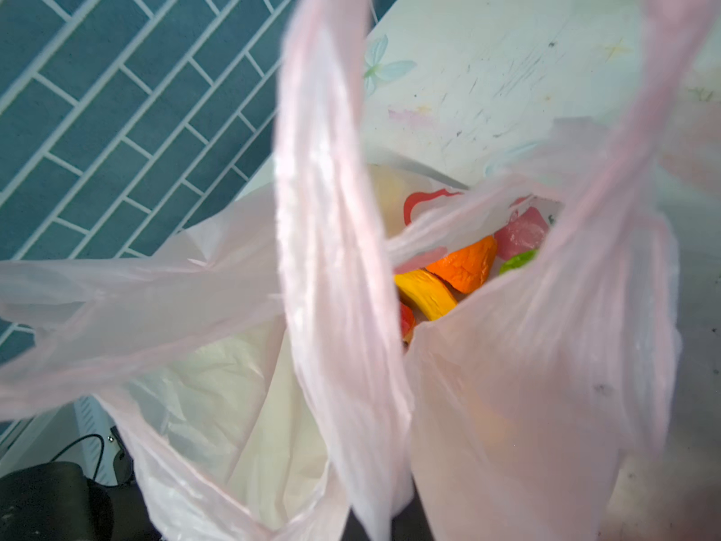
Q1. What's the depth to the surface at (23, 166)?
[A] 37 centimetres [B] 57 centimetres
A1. [A] 37 centimetres

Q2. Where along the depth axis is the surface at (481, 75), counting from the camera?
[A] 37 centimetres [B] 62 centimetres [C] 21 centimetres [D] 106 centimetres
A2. [A] 37 centimetres

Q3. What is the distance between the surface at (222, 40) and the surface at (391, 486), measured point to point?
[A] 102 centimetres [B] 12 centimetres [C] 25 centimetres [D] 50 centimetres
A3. [D] 50 centimetres

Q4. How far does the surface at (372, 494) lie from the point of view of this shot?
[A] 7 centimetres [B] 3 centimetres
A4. [A] 7 centimetres

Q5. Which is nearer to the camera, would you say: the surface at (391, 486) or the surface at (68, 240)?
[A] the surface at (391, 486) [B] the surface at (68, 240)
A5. [A] the surface at (391, 486)

